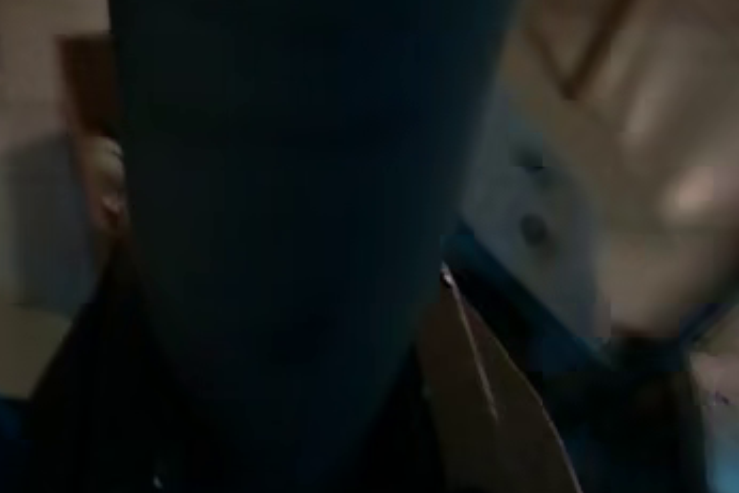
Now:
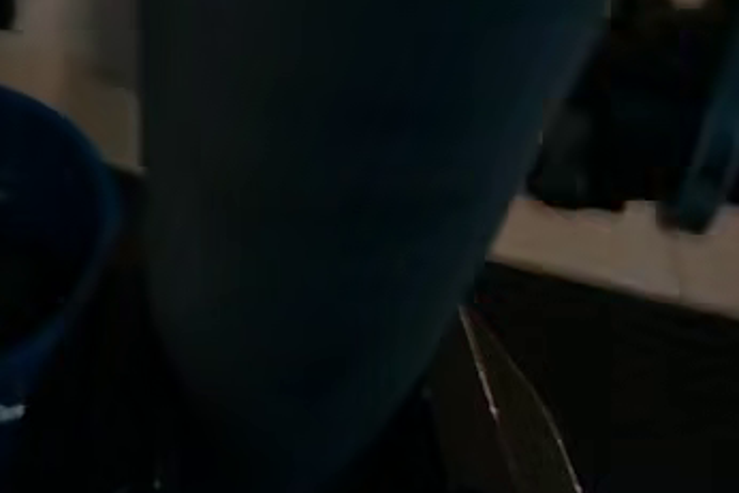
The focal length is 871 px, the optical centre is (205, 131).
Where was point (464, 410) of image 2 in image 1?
on the gripper
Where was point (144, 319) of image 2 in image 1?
on the gripper
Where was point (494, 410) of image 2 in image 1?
on the gripper
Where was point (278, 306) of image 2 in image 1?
on the gripper
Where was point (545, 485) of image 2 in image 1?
on the gripper
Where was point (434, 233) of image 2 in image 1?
on the gripper
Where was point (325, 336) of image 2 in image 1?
on the gripper
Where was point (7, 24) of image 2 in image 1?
out of view
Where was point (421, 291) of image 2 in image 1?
on the gripper
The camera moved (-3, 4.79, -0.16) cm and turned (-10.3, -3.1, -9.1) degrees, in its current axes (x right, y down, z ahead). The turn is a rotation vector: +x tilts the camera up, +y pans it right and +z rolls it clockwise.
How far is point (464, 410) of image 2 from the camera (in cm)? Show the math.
In image 1: it moves with the camera, so can't triangulate
Depth ≈ 6.7 cm
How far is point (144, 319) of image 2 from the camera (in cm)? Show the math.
In image 1: it moves with the camera, so can't triangulate
Depth ≈ 7.2 cm
